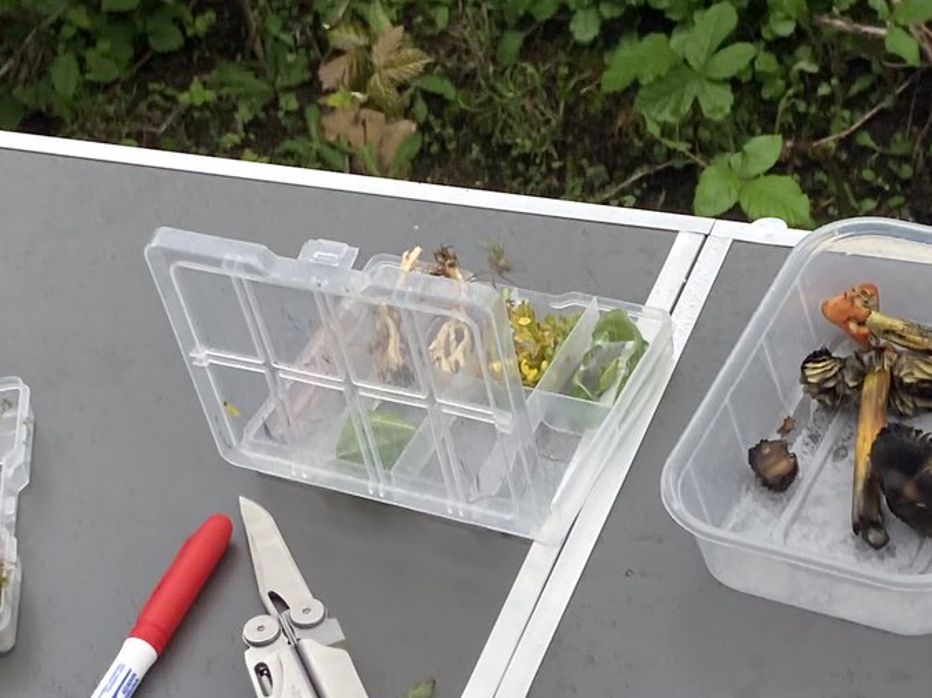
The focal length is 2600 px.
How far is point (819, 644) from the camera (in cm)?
85.2
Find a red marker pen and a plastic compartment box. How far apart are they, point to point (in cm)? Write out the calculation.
Red marker pen: at (127, 669), depth ≈ 87.1 cm
Plastic compartment box: at (404, 377), depth ≈ 89.1 cm
Offset in the image plane ≈ 13.4 cm
Depth offset = 89.1 − 87.1 = 2.0 cm
Total distance = √(offset in the image plane² + depth offset²) = √(13.4² + 2.0²) = 13.5 cm
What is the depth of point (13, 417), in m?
0.965
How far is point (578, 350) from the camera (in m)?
0.928
